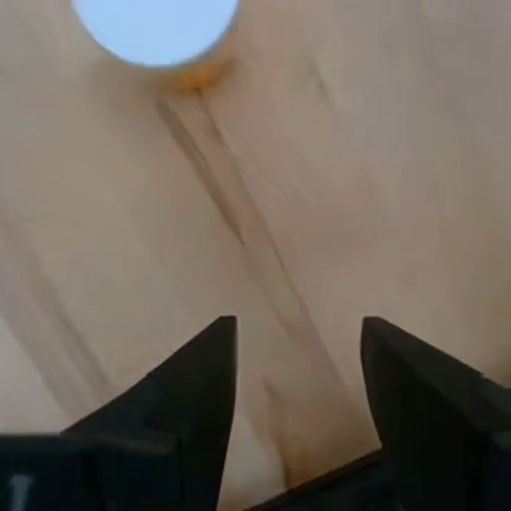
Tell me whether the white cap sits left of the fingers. Yes.
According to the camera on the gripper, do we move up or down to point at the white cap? Up.
